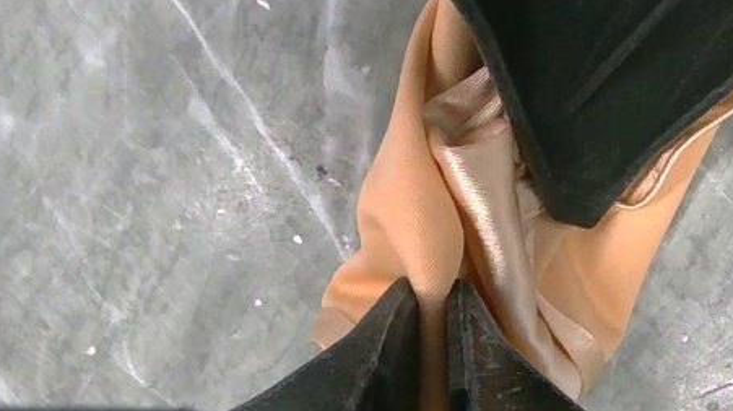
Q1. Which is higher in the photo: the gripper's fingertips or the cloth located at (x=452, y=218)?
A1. In the photo, the cloth located at (x=452, y=218) appears higher than the gripper's fingertips.

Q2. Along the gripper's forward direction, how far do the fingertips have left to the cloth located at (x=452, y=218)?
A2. The gripper's remaining advance to be level with the cloth is 0.010 m.

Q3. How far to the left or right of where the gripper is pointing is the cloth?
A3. Laterally, the cloth lies away from the gripper tips by 0.004 m to the right.

